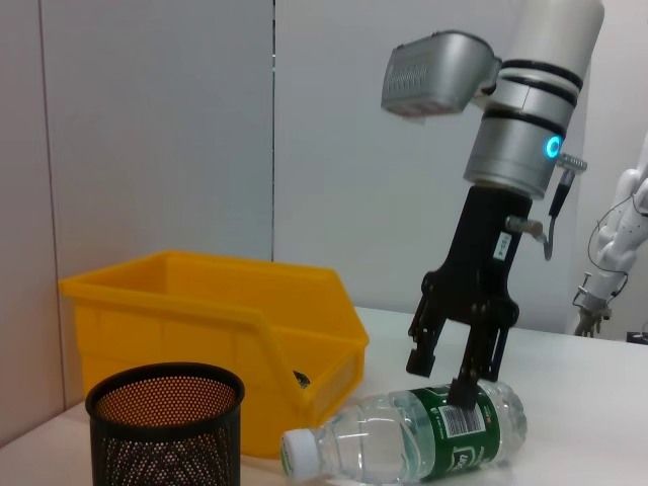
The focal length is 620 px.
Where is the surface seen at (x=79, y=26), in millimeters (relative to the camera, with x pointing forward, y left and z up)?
(514, 196, 181)

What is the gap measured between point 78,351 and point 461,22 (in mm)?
573

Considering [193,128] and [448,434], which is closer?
[448,434]

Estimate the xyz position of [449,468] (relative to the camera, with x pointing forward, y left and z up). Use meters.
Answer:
(0.428, -0.090, -0.153)

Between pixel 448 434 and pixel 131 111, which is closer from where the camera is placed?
pixel 448 434

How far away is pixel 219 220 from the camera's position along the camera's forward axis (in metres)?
0.743

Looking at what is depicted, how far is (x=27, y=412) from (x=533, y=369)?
475 mm

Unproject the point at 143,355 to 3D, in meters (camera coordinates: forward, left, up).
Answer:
(0.478, 0.134, -0.085)

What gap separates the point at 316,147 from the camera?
844mm

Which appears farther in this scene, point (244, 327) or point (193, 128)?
point (193, 128)

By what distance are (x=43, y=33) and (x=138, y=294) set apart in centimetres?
21.5

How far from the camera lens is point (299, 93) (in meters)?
0.838

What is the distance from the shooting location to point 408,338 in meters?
0.724

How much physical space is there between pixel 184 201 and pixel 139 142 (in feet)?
0.318

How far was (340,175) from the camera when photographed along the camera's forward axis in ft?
2.760

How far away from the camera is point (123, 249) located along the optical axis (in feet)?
1.918

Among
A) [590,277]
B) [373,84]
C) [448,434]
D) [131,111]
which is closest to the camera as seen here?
[448,434]

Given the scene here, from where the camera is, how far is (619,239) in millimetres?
1807

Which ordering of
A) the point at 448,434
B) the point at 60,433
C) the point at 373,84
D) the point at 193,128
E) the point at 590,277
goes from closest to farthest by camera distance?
the point at 448,434, the point at 60,433, the point at 193,128, the point at 373,84, the point at 590,277

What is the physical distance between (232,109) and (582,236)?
197.3 centimetres

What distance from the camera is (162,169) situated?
0.631m

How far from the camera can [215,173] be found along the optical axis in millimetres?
727

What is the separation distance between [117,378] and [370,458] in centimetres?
17.4
